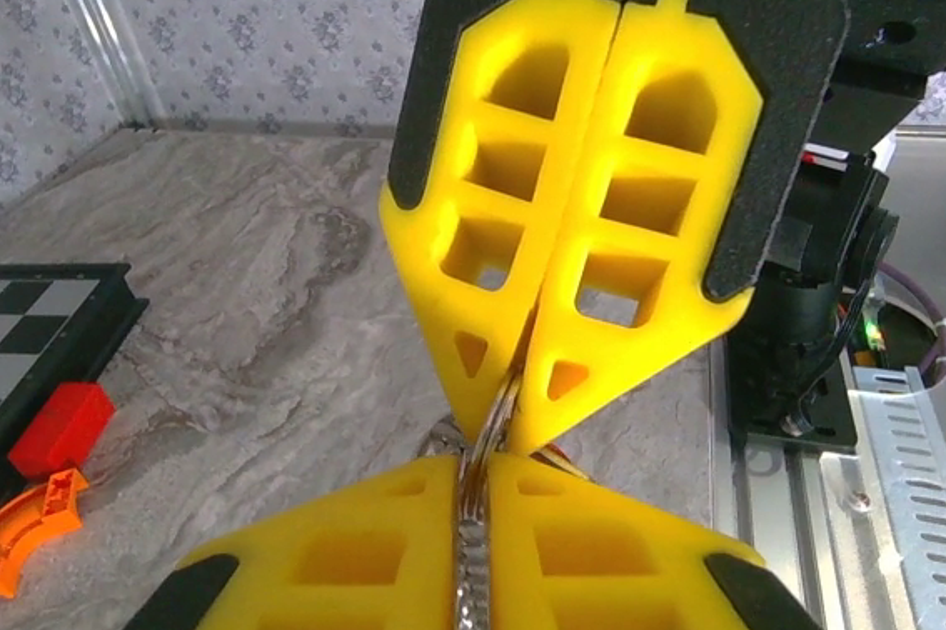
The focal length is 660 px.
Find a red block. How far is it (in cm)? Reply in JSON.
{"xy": [67, 427], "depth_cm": 41.9}
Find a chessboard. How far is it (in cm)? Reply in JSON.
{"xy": [7, 332], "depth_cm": 48.0}
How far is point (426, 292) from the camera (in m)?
0.092
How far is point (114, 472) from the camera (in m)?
0.422
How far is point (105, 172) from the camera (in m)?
0.750
